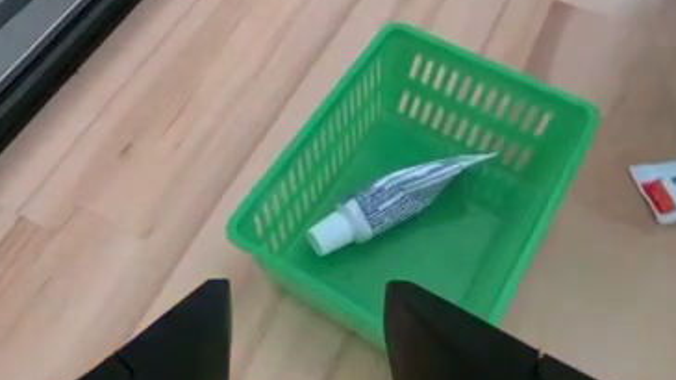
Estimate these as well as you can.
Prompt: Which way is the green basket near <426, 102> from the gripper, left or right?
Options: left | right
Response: right

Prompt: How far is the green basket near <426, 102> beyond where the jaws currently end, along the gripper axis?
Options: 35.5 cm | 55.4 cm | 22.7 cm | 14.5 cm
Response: 22.7 cm

